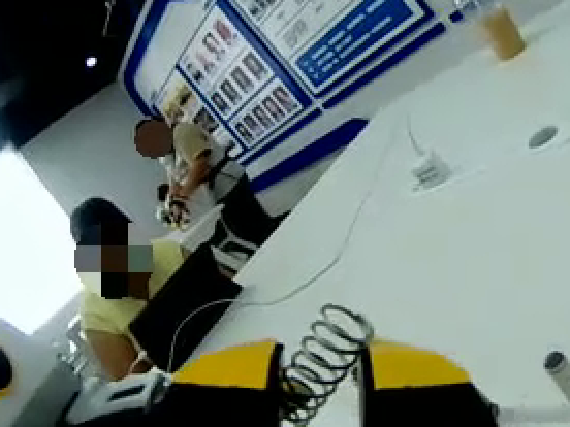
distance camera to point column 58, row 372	0.2m.
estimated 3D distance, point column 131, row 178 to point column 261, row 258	4.4m.
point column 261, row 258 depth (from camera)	0.9m.
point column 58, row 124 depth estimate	4.6m.
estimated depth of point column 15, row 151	4.3m.
